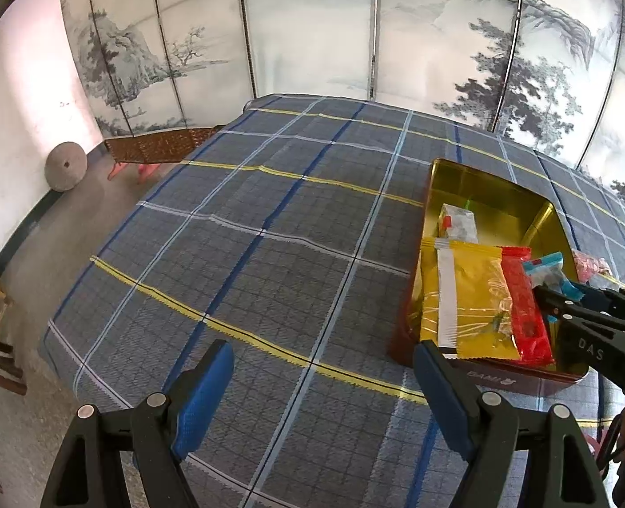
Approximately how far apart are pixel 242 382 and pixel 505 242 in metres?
0.313

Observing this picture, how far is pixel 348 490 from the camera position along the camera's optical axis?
130mm

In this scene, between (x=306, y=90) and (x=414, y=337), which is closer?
(x=414, y=337)

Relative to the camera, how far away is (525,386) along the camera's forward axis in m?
0.147

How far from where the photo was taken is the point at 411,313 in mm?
165

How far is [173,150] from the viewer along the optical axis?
4.715ft

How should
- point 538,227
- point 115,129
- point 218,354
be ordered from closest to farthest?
point 218,354 < point 538,227 < point 115,129

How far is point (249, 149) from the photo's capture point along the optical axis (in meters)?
0.411

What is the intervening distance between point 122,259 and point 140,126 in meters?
1.584

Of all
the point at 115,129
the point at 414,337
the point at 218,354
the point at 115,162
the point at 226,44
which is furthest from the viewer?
the point at 115,162

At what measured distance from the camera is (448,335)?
0.481 ft

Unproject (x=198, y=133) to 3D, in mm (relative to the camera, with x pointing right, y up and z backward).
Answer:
(-618, 658, -1294)

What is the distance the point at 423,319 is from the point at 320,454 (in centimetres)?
11.5

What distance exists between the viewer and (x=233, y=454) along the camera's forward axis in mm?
147

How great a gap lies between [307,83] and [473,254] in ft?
3.434

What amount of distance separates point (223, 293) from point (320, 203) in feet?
0.485

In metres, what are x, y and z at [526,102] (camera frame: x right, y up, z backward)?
(0.764, 0.571, -0.649)

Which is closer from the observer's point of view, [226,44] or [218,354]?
[218,354]

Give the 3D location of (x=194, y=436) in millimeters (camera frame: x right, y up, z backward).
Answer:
(-37, -54, -64)

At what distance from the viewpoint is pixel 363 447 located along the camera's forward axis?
151 mm

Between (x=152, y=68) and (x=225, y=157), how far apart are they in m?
1.240

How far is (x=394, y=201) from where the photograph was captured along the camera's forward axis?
0.311 metres

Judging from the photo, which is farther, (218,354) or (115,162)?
(115,162)
